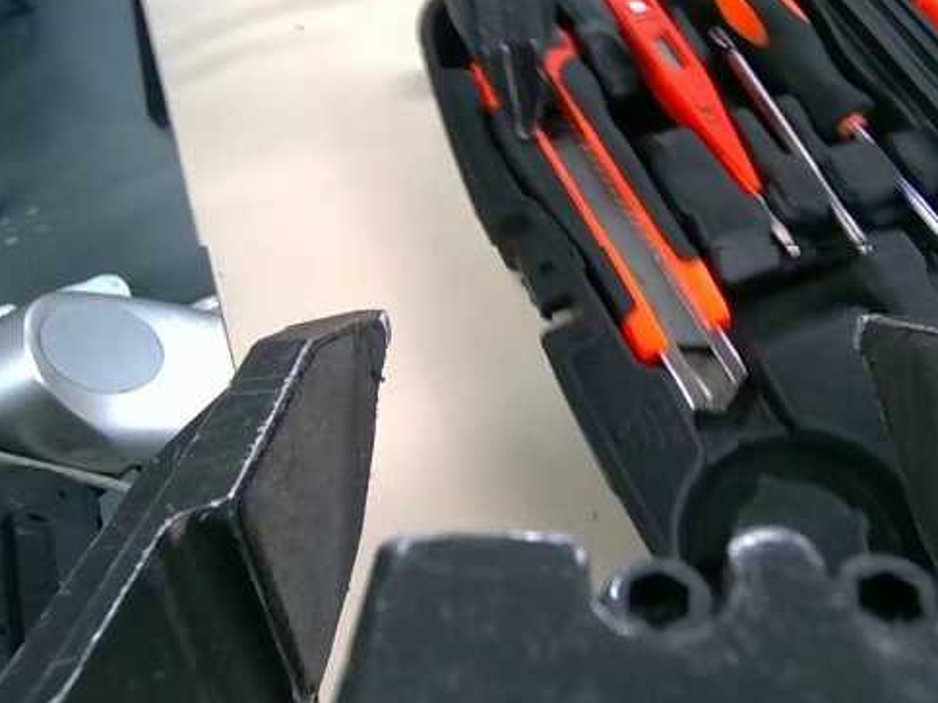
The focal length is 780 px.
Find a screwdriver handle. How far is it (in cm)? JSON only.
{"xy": [766, 22], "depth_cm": 24.9}
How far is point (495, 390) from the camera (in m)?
0.220
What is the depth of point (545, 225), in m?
0.220
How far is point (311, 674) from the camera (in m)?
0.068
